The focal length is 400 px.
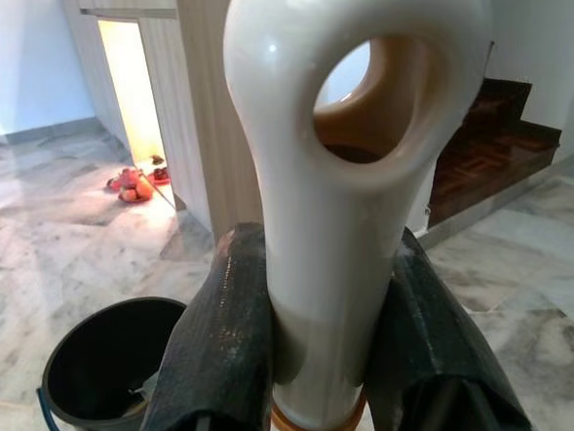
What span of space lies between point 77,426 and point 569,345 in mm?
1121

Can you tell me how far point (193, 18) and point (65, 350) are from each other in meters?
0.85

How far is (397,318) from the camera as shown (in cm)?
7.0

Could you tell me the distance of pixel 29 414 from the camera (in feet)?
3.00

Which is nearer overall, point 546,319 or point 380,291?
point 380,291

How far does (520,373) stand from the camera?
3.140 feet

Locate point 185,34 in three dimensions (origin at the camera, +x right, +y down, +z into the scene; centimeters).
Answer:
(-27.1, -48.5, 106.2)

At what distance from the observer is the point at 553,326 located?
1067 millimetres

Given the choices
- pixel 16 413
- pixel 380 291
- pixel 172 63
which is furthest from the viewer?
pixel 172 63

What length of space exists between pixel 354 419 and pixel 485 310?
1.20 metres

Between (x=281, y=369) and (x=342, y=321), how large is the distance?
1.8 centimetres

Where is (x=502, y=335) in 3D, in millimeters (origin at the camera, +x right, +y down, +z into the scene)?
(571, 319, 1050)

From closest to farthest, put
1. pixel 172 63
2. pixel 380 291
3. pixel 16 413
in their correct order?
pixel 380 291, pixel 16 413, pixel 172 63

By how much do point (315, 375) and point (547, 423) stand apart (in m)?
1.06

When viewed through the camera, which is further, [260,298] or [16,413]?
[16,413]

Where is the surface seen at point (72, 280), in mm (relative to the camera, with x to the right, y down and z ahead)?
(-715, 216, 1320)

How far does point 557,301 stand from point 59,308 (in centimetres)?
147.8

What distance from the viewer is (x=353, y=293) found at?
6.1 cm

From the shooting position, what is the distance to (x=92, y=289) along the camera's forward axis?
1.28m

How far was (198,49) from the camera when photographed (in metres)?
1.09

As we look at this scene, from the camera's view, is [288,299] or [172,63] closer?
[288,299]

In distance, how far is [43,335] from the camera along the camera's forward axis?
3.652 feet

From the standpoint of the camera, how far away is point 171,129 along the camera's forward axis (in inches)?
54.52
